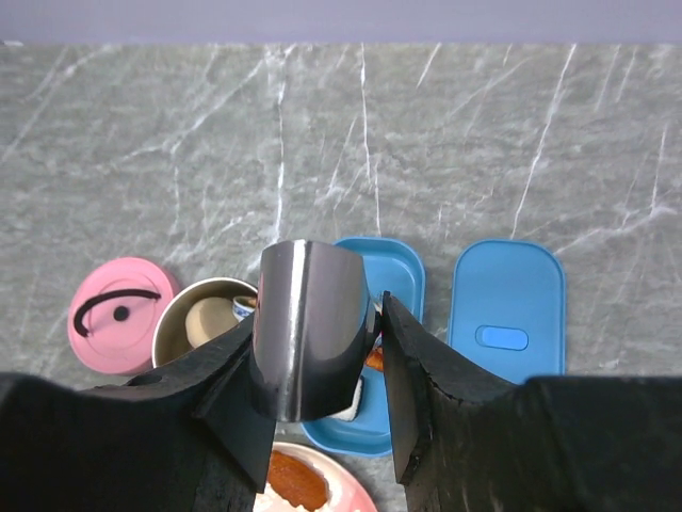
Can you tell me which is farther away, pixel x=285, y=362 or the blue lunch box at x=396, y=261? blue lunch box at x=396, y=261
What is the distance between the camera and pixel x=62, y=188, in cm? Number only. 51.4
Pixel x=559, y=321 is how far from the camera, in cm? Number only. 38.0
